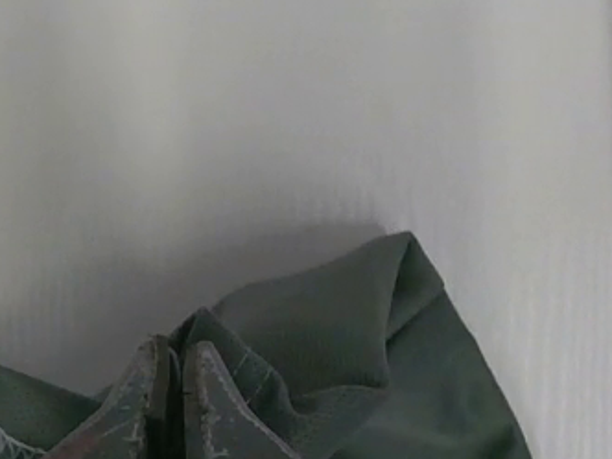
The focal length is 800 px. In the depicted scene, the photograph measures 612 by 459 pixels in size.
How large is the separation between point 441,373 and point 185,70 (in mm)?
122

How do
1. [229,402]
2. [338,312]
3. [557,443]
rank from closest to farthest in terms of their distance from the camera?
[229,402] → [338,312] → [557,443]

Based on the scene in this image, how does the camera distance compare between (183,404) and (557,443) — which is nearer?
(183,404)

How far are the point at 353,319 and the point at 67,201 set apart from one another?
9.4 centimetres

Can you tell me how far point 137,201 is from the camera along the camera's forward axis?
24.3 cm

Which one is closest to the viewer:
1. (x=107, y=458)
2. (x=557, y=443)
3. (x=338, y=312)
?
(x=107, y=458)

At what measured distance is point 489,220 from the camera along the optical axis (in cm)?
25.9

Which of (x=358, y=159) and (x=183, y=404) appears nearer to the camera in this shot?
(x=183, y=404)

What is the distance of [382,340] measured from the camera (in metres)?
0.235

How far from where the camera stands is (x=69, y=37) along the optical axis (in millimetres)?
239

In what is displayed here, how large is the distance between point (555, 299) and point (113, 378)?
0.464ft

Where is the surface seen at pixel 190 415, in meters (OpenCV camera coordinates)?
(-0.015, 0.024, 0.103)

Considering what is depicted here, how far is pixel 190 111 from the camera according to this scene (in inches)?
9.64

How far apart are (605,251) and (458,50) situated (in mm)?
79

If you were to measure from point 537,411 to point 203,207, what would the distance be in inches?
4.89

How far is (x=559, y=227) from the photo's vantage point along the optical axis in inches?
10.35

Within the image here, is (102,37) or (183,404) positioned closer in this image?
(183,404)

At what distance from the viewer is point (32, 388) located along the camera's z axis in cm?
21.8

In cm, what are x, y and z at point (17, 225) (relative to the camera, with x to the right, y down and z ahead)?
(-8.9, -0.1, 23.7)

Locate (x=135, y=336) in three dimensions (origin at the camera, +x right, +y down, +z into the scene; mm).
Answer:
(-53, 33, 243)

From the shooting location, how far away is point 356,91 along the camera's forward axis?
0.253 meters

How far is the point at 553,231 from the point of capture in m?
0.263

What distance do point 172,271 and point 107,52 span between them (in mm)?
70
